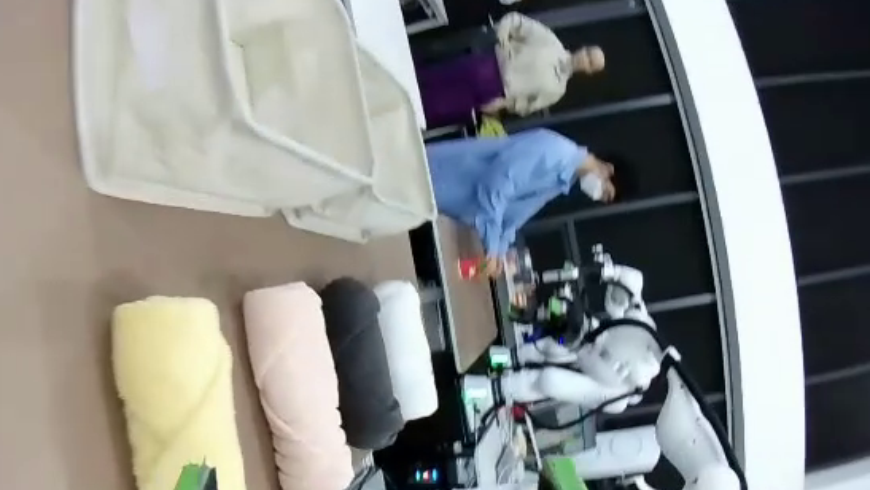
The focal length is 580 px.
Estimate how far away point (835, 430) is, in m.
3.27
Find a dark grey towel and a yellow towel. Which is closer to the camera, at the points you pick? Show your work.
Dark grey towel: at (369, 409), depth ~ 68.4 cm
Yellow towel: at (172, 352), depth ~ 35.1 cm
Compare the depths: 35.1 < 68.4
Answer: yellow towel
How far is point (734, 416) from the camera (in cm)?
371.9
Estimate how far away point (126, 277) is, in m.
0.40
